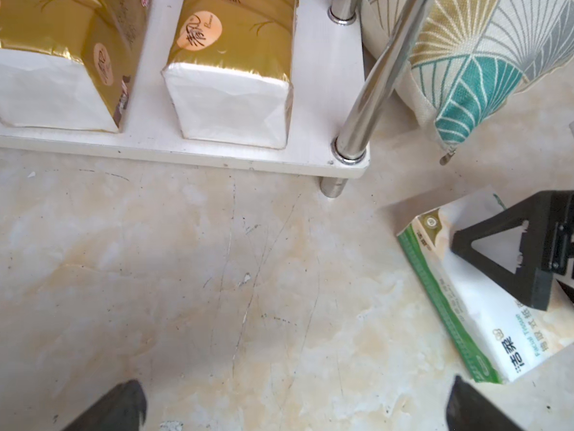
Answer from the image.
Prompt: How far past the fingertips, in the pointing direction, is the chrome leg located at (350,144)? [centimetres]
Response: 19.2 centimetres ahead.

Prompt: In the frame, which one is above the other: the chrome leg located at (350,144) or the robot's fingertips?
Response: The chrome leg located at (350,144) appears above the robot's fingertips in the frame.

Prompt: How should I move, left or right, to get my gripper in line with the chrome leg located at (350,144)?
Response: I'd say right.

